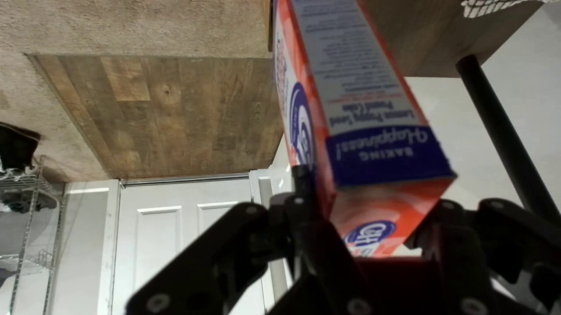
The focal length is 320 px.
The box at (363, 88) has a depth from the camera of 0.12 m.
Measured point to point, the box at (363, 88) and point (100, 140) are 2.03 m apart.
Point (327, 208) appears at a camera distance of 0.11 m.
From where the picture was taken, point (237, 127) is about 1.93 m away.
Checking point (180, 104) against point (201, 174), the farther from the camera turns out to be point (201, 174).
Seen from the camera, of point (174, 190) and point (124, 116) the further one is point (174, 190).
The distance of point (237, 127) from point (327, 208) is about 1.86 m.
